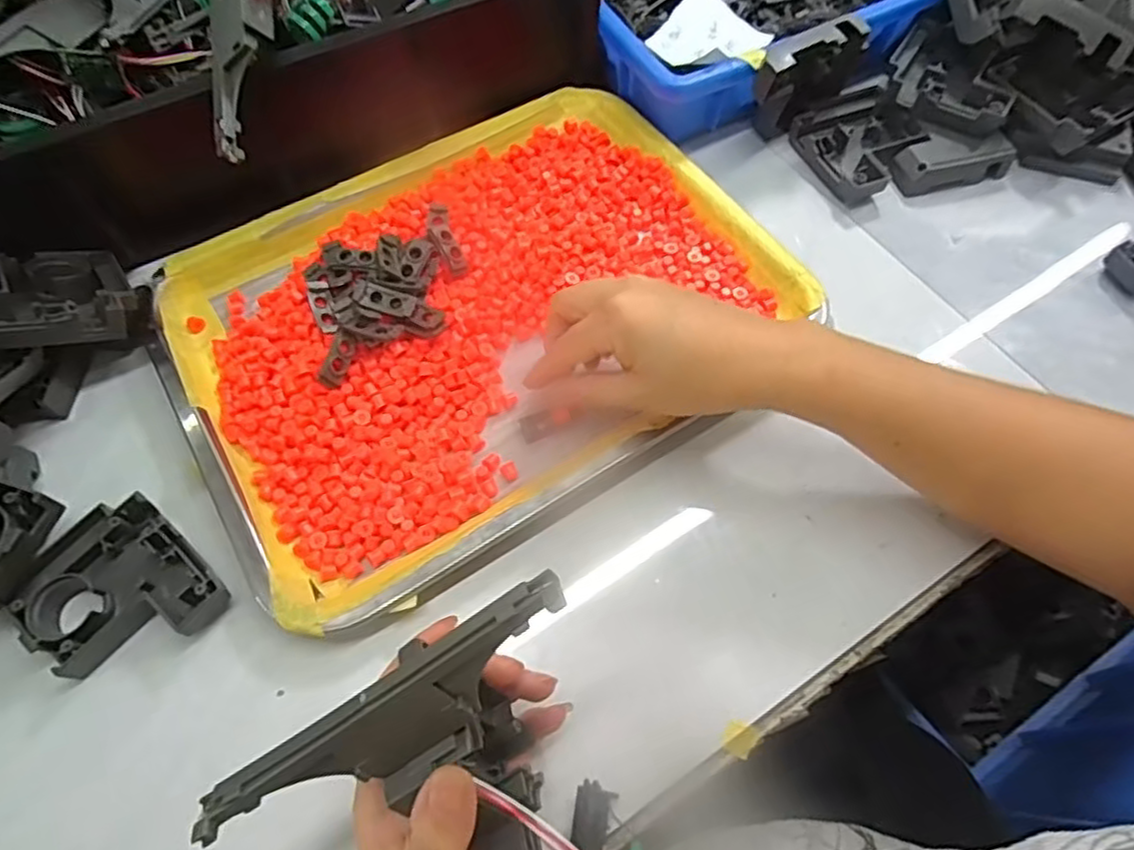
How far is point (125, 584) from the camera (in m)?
0.312
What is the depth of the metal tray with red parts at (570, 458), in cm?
39.5
